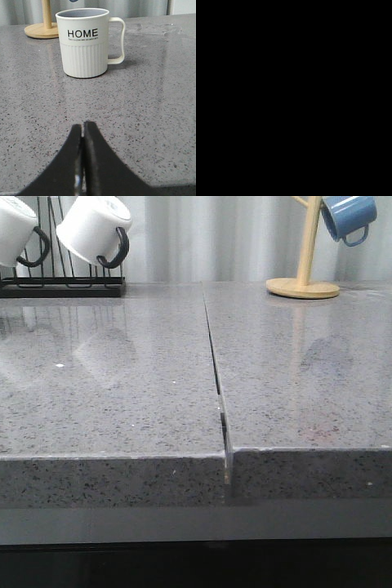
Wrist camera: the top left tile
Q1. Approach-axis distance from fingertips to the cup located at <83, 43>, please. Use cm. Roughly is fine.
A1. 23

